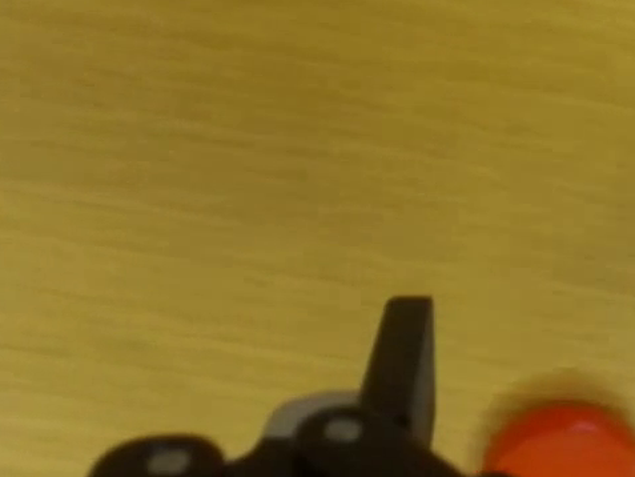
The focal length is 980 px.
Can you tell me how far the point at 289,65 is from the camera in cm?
19.7

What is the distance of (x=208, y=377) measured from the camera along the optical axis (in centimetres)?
22.7

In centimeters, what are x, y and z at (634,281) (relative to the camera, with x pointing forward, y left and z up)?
(20.1, -6.7, -1.0)

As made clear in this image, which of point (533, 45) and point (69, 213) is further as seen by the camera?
point (69, 213)

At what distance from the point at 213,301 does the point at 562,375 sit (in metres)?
0.08

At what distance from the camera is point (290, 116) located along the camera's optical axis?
200mm

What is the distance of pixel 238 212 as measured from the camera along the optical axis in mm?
211

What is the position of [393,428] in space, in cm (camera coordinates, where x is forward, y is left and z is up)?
(11.8, -0.9, -2.3)

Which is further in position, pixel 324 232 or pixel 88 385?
pixel 88 385

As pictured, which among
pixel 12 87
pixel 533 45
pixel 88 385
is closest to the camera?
pixel 533 45

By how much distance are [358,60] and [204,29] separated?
0.099 feet

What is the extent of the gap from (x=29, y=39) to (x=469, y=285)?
3.94 inches

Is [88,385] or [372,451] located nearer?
[372,451]

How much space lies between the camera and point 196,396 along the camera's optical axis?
23.0 cm

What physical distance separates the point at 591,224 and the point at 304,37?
7.0 centimetres

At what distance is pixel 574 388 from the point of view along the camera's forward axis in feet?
0.70

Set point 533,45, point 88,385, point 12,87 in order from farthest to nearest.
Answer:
point 88,385
point 12,87
point 533,45

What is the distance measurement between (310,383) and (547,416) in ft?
0.17

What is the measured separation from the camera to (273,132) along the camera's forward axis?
0.665 feet

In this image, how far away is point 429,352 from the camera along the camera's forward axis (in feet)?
0.47

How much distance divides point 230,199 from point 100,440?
2.67 inches

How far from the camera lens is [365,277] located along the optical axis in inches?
8.32

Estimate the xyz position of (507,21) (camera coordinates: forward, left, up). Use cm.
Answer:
(18.5, -3.7, 4.2)
